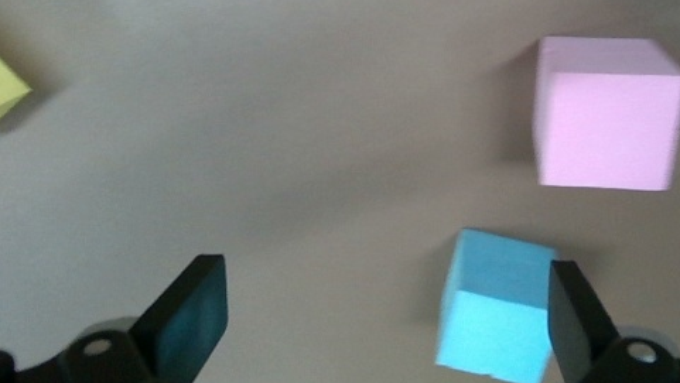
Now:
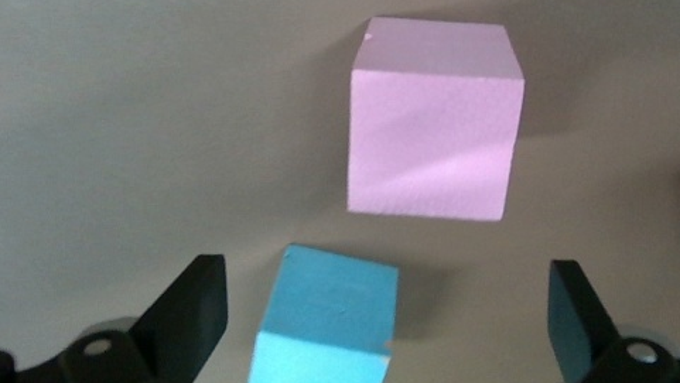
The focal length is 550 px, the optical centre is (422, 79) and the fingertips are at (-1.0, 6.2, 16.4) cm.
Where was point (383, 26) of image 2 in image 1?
[558, 42]
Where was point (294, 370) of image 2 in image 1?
[485, 325]
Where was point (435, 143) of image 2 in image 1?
[611, 128]
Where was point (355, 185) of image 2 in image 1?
[547, 163]
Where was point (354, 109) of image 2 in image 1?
[543, 104]
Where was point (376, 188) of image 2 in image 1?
[564, 165]
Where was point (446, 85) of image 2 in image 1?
[620, 83]
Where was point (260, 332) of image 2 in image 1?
[457, 293]
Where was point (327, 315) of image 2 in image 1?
[506, 281]
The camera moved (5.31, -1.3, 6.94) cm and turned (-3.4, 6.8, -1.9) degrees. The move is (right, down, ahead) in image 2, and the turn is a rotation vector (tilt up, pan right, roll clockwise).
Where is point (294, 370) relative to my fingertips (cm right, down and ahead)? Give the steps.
Same point in image 1: (485, 325)
Lens distortion: small
Without the rotation = (485, 325) rotated by (3.4, -6.8, 1.9) degrees = (411, 286)
Shift in x = 411 − 294 = 117 px
Pixels from centre = 411 − 422 = -11 px
Depth = (focal length × move right − pixels from centre × move ahead) ÷ shift = (550 × 5.31 − (-11) × 6.94) ÷ 117 = (2920.5 − (-76.34)) ÷ 117 = 2996.84 ÷ 117 = 25.6 cm
Right of the camera ≈ -6.0 cm
Down from the camera ≈ 13.7 cm
Offset = (right, down, depth) − fingertips = (-6.0, 13.7, 25.6) − (-1.0, 6.2, 16.4) = (-5.0, 7.5, 9.2) cm
Between the fingers? no
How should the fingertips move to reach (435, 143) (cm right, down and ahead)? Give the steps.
Same point in image 1: (611, 128)
Lens distortion: small
Without the rotation = (611, 128) rotated by (3.4, -6.8, 1.9) degrees = (539, 99)
Shift in x = 539 − 435 = 104 px
Pixels from centre = 539 − 422 = 117 px
Depth = (focal length × move right − pixels from centre × move ahead) ÷ shift = (550 × 5.31 − 117 × 6.94) ÷ 104 = (2920.5 − 811.98) ÷ 104 = 2108.52 ÷ 104 = 20.3 cm
Right of the camera = (x − centre x) × depth ÷ focal length = (435 − 422) × 20.3 ÷ 550 = 0.5 cm
Down from the camera = (y − centre y) × depth ÷ focal length = (143 − 79) × 20.3 ÷ 550 = 2.4 cm
Offset = (right, down, depth) − fingertips = (0.5, 2.4, 20.3) − (-1.0, 6.2, 16.4) = (1.5, -3.8, 3.9) cm
Between the fingers? no
